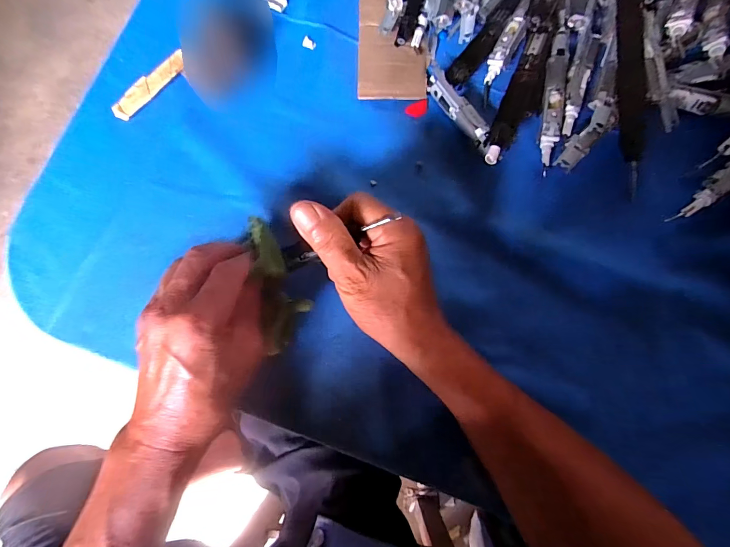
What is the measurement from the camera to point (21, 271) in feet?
1.07

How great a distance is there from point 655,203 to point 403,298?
0.828ft

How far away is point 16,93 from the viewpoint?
1.08 metres

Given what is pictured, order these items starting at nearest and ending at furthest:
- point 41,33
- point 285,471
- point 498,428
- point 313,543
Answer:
1. point 498,428
2. point 313,543
3. point 285,471
4. point 41,33

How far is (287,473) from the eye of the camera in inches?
16.22

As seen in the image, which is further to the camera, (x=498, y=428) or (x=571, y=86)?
(x=571, y=86)

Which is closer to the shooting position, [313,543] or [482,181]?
[482,181]

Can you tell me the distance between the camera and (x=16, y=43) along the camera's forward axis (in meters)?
1.09

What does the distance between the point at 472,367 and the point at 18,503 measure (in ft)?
1.86

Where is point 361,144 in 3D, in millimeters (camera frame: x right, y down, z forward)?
(-3, -123, 344)

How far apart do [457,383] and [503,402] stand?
1.29 inches

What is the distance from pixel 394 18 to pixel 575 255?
28.9 centimetres

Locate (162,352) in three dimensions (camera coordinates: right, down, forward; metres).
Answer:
(-0.123, 0.048, 0.219)

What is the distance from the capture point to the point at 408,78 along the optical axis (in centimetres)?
35.2

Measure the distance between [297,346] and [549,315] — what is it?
8.23 inches

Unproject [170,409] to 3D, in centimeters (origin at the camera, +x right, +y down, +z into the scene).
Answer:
(-12.0, 8.4, 22.3)

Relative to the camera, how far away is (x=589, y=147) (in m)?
0.31

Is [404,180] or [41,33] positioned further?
[41,33]

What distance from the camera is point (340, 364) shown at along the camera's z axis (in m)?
0.30

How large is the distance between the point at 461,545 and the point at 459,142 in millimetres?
908

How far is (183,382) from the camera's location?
0.22 meters

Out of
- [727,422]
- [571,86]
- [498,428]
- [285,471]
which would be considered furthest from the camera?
[285,471]

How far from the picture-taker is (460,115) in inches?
12.90
